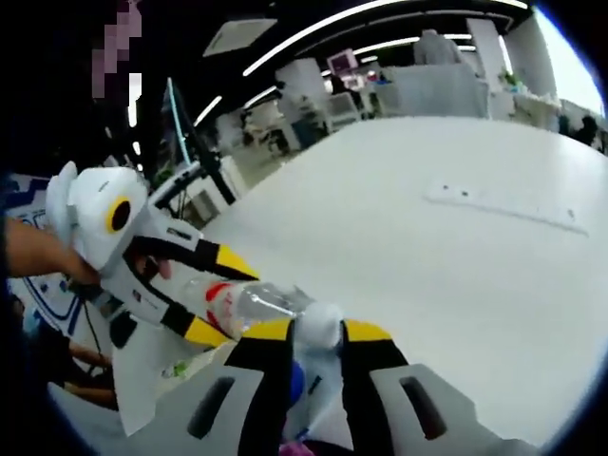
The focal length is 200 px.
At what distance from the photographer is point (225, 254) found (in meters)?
0.175

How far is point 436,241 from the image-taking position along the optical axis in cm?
18.6

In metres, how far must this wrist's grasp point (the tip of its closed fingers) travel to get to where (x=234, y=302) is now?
0.071

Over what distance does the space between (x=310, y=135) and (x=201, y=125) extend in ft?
10.995

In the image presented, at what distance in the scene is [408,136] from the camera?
462 mm

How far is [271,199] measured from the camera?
0.429m

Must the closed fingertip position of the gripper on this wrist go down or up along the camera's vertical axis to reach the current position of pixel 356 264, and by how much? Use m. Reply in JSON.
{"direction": "up", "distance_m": 0.020}

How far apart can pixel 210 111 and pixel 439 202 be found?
5.859 m

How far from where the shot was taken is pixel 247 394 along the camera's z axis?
44mm

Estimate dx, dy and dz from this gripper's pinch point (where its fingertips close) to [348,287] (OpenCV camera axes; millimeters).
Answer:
(22, -1, 60)

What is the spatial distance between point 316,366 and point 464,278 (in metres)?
0.146

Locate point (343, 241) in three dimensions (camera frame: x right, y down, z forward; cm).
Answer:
(3.6, 1.3, 24.2)

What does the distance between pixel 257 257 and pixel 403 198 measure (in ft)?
0.737

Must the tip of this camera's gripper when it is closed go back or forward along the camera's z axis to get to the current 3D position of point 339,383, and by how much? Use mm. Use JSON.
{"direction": "back", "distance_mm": 19}

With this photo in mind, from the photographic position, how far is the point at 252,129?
3829 mm

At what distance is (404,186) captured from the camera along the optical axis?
0.937ft

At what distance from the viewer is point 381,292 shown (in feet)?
0.557

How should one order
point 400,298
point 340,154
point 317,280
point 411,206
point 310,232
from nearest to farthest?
point 400,298 < point 317,280 < point 411,206 < point 310,232 < point 340,154

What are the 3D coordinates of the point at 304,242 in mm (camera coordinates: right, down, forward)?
(-12, 16, 268)

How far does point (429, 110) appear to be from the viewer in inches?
29.54

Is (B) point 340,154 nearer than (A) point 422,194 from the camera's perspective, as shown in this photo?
No

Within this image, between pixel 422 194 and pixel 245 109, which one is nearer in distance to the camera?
pixel 422 194

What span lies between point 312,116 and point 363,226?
11.303 feet

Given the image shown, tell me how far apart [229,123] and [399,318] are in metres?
5.674

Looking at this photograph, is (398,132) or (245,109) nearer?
(398,132)

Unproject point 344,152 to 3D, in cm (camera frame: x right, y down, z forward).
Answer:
(8.4, -21.1, 51.1)

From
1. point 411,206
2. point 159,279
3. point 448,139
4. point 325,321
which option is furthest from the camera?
point 448,139
